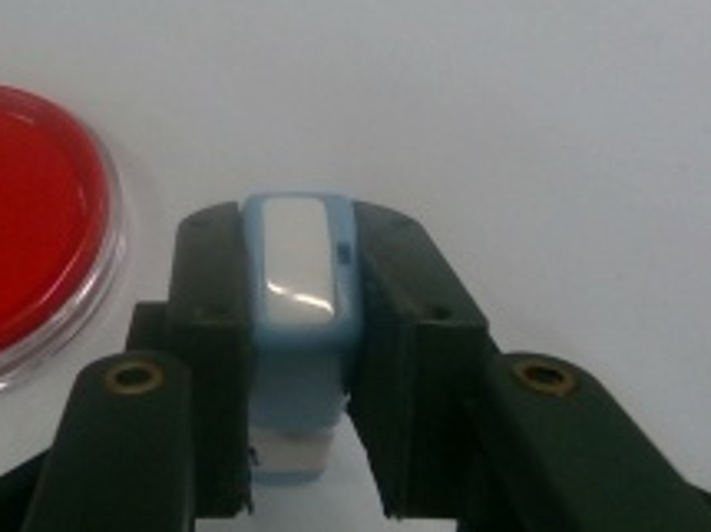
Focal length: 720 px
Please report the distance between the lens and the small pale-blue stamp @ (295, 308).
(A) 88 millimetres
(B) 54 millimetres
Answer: (A) 88 millimetres
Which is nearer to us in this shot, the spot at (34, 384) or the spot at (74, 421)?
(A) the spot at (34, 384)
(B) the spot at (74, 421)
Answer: (B) the spot at (74, 421)
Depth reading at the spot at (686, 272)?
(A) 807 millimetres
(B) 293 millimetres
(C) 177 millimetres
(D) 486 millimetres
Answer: (C) 177 millimetres
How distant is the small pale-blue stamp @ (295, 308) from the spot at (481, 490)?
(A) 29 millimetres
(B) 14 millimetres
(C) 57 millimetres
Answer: (A) 29 millimetres
